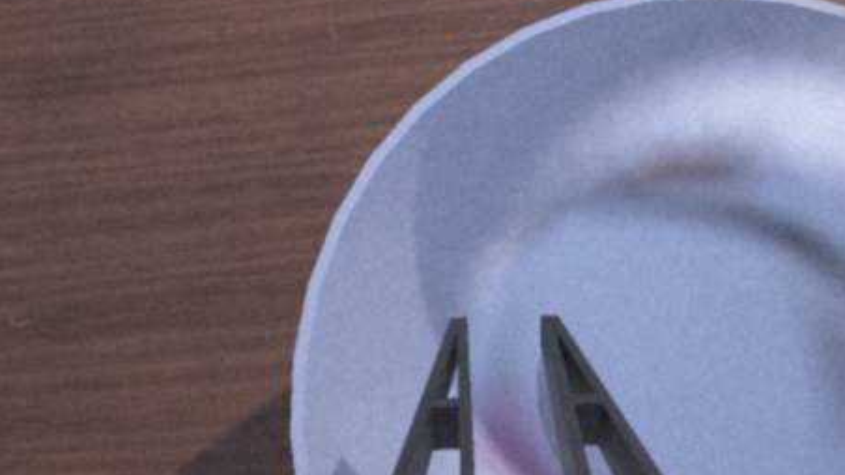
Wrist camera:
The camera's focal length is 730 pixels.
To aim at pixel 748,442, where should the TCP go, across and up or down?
Shift it 76 mm to the right and 57 mm down.
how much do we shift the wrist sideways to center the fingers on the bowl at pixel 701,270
Looks like 67 mm to the right.
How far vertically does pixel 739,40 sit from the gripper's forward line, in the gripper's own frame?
Looks like 54 mm up.
